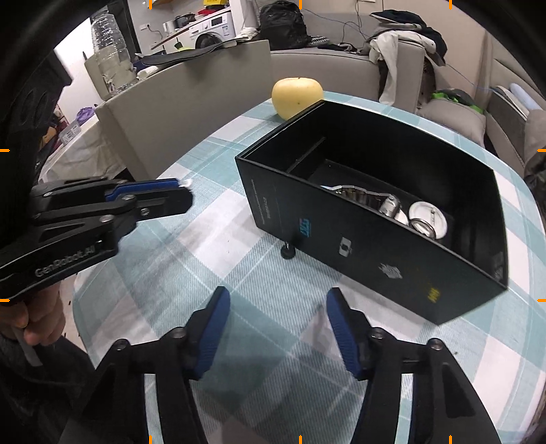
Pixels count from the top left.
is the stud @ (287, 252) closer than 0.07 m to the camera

No.

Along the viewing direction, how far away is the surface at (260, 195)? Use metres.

In this image, the depth of the surface at (260, 195) is roughly 0.134 m.

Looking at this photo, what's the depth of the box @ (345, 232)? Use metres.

The box @ (345, 232) appears at a camera distance of 0.110 m.

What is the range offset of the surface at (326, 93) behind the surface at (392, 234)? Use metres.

With the surface at (392, 234) set to zero depth, the surface at (326, 93) sits at 0.269 m.

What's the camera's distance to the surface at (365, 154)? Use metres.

Along the camera's viewing axis, the surface at (365, 154) is 0.182 m out.

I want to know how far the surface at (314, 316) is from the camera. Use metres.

The photo places the surface at (314, 316) at a depth of 0.131 m.

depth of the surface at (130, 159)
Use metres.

The camera sees the surface at (130, 159) at a depth of 0.321 m.

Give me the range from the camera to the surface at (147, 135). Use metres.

The camera is separated from the surface at (147, 135) by 0.256 m.

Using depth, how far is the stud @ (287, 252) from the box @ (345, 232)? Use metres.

The real-world distance between the stud @ (287, 252) and the box @ (345, 232) is approximately 0.056 m.

